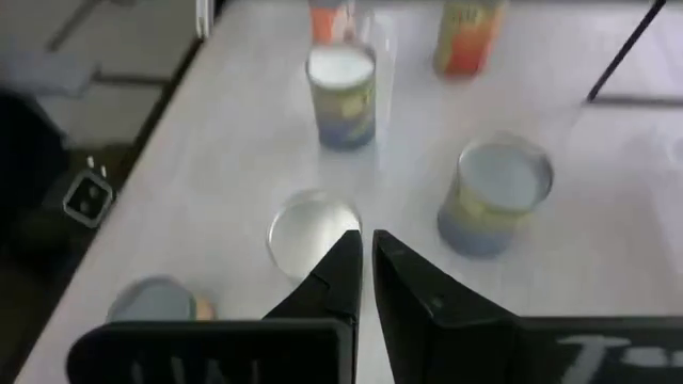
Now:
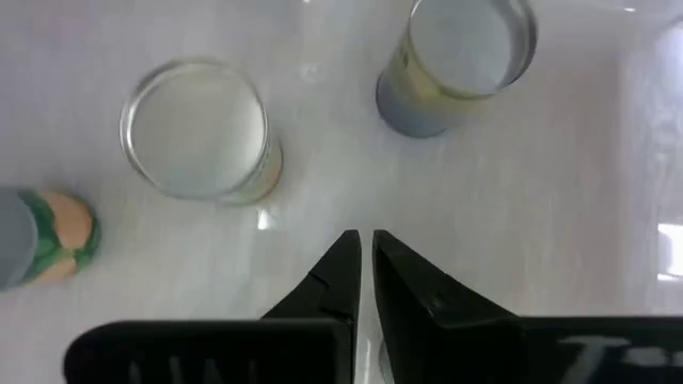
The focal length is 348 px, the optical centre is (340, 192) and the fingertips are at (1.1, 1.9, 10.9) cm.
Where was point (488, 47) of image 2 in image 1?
[518, 179]
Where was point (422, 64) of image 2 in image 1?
[469, 188]
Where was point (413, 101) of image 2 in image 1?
[468, 222]
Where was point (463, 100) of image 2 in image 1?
[505, 216]
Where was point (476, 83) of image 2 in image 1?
[513, 202]
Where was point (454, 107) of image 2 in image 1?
[499, 223]
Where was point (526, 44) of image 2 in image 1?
[545, 173]
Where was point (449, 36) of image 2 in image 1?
[488, 172]
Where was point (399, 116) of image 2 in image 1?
[458, 237]
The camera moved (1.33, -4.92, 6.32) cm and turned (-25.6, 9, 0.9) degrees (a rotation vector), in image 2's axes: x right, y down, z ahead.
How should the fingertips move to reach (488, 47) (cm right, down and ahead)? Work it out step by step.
In image 1: (518, 179)
Lens distortion: small
With the camera's turn undone = (518, 179) rotated by (25.6, -9, -0.9) degrees = (469, 13)
Parallax in y = 13 - 47 = -34 px
Pixels from centre = 13 - 192 = -179 px
Depth = (focal length * move down - pixels from centre * move ahead) / parallax = (348 * (-4.92) - (-179) * 6.32) / (-34) = (-1712.16 - (-1131.28)) / (-34) = -580.88 / (-34) = 17.1 cm
Right of the camera = (x - centre x) * depth / focal length = (488 - 340) * 17.1 / 348 = 7.3 cm
Down from the camera = (y - centre y) * depth / focal length = (47 - 192) * 17.1 / 348 = -7.1 cm
Offset = (right, down, depth) - fingertips = (7.3, -7.1, 17.1) - (1.1, 1.9, 10.9) = (6.2, -9.0, 6.2) cm
Between the fingers? no
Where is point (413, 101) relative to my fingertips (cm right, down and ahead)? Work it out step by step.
In image 1: (468, 222)
Lens distortion: small
With the camera's turn undone = (468, 222) rotated by (25.6, -9, -0.9) degrees = (413, 61)
Parallax in y = 61 - 101 = -40 px
Pixels from centre = 61 - 192 = -131 px
Depth = (focal length * move down - pixels from centre * move ahead) / parallax = (348 * (-4.92) - (-131) * 6.32) / (-40) = (-1712.16 - (-827.92)) / (-40) = -884.24 / (-40) = 22.1 cm
Right of the camera = (x - centre x) * depth / focal length = (413 - 340) * 22.1 / 348 = 4.6 cm
Down from the camera = (y - centre y) * depth / focal length = (101 - 192) * 22.1 / 348 = -5.8 cm
Offset = (right, down, depth) - fingertips = (4.6, -5.8, 22.1) - (1.1, 1.9, 10.9) = (3.5, -7.7, 11.2) cm
Between the fingers? no
